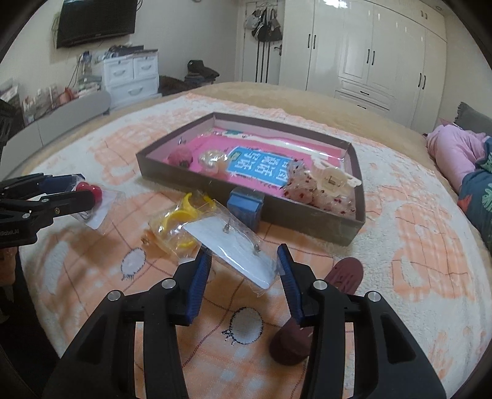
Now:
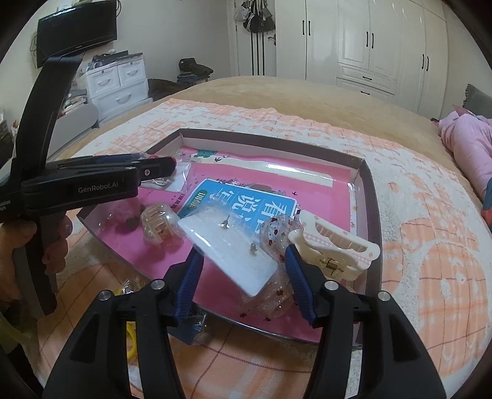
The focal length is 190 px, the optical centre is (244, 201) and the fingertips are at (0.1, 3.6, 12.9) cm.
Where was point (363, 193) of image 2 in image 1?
[349, 164]
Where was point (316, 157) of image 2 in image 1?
[316, 140]
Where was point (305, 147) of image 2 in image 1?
[309, 132]
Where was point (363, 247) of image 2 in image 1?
[350, 177]
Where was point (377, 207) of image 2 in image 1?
[360, 173]
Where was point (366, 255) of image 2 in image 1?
[352, 180]
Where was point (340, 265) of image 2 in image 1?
[337, 181]
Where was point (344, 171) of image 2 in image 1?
[336, 151]
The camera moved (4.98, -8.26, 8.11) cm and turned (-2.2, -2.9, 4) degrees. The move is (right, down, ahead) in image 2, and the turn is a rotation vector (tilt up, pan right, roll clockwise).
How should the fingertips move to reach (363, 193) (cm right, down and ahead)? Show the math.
In image 1: (349, 164)
Lens distortion: too large to triangulate
Depth ≈ 19.5 cm
Right of the camera ≈ 14.3 cm
Down from the camera ≈ -1.0 cm
Offset = (right, down, depth) − fingertips = (14.3, -1.0, 19.5) − (0.1, 3.6, 12.9) = (14.2, -4.6, 6.6) cm
Would closing now pinch that exact spot? no
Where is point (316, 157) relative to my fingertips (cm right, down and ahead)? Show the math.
In image 1: (316, 140)
Lens distortion: too large to triangulate
Depth ≈ 24.3 cm
Right of the camera ≈ 10.0 cm
Down from the camera ≈ -6.1 cm
Offset = (right, down, depth) − fingertips = (10.0, -6.1, 24.3) − (0.1, 3.6, 12.9) = (9.9, -9.7, 11.4) cm
Would closing now pinch that exact spot? no
